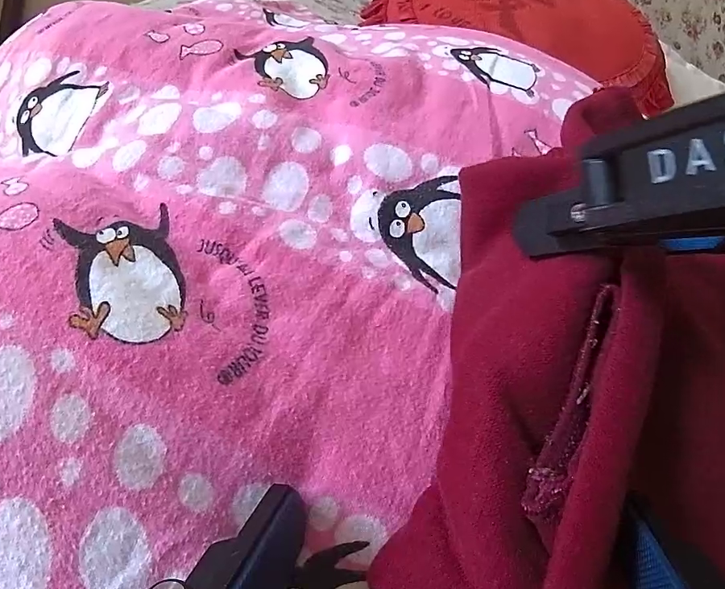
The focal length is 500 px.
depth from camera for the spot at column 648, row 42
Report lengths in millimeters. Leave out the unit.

525

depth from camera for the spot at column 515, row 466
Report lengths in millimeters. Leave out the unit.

99

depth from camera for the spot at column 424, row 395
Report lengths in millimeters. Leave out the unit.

146

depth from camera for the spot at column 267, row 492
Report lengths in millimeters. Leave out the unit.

108

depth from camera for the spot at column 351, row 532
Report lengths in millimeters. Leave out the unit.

112

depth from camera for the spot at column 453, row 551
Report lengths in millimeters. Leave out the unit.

100

